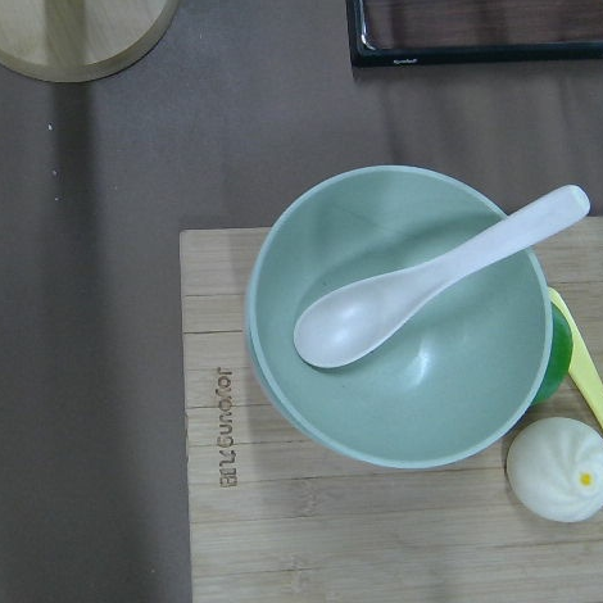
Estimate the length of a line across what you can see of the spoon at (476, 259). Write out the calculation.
Physical size ≈ 14.8 cm
Endpoints: (297, 349), (589, 203)
Apparent size = √((589 - 297)² + (349 - 203)²) = 326 px
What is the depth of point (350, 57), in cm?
39.3
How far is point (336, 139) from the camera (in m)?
0.389
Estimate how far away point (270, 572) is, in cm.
35.0
